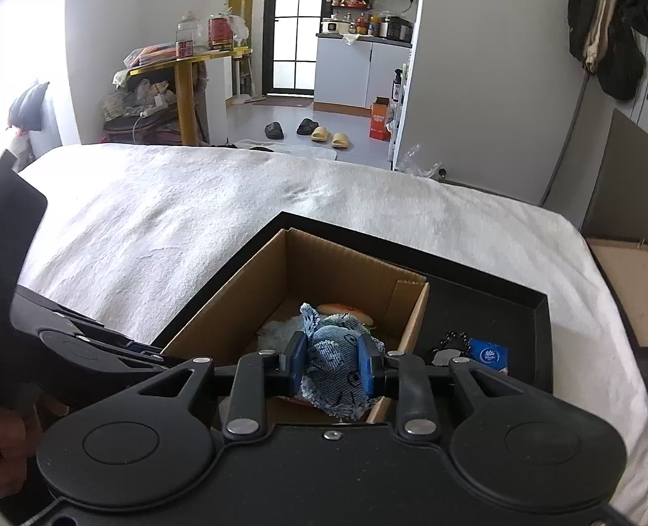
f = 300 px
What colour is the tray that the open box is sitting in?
Black.
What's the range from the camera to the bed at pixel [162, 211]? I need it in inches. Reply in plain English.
The z-distance from the camera to the bed at pixel [162, 211] is 18.4 inches.
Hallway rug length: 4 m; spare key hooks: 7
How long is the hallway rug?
The hallway rug is 4 m long.
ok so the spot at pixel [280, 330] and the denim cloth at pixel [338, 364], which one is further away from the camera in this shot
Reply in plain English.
Between the spot at pixel [280, 330] and the denim cloth at pixel [338, 364], the more distant from the lens is the spot at pixel [280, 330].
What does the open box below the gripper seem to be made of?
It seems to be made of brown cardboard.
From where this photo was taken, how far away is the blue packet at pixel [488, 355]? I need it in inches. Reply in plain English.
The depth of the blue packet at pixel [488, 355] is 10.7 inches.
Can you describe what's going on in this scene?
A black gripper is holding a bunched-up blue cloth over an open box, which sits in a tray on a bed with a pale cover. Behind the bed there is a kitchen area with cabinets, a glass-paned door and some shoes on the floor. A small table with jars on it stands at the left.
